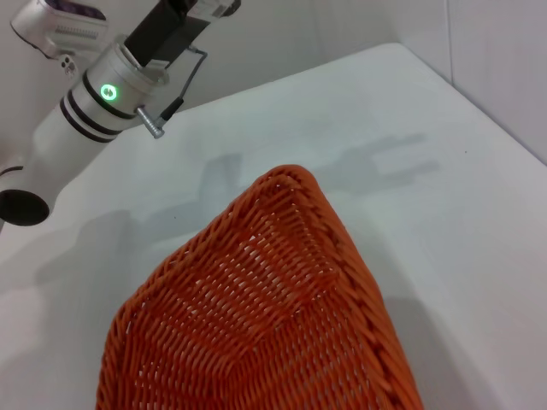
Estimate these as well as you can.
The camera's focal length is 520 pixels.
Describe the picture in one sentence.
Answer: An orange-red woven basket is in the foreground over a white table, with a white robot arm bearing a glowing green light at the upper left.
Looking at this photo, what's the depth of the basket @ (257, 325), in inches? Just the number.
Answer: 17.8
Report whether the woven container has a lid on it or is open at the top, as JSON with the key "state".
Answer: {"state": "open"}
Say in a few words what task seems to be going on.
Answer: Possibly handling a basket
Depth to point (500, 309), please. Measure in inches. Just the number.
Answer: 15.9
